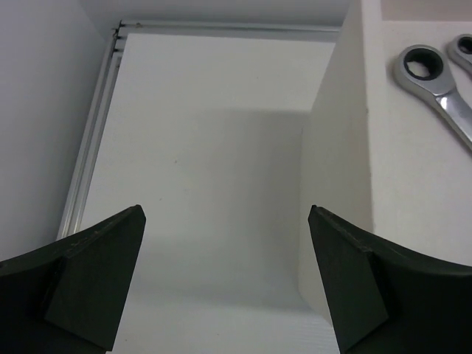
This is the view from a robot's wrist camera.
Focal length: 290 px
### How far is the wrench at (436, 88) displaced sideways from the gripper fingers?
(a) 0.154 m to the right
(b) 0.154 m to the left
(a) 0.154 m to the right

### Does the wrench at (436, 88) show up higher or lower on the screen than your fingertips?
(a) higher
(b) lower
(a) higher

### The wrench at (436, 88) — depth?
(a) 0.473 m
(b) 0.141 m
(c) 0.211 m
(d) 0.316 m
(c) 0.211 m

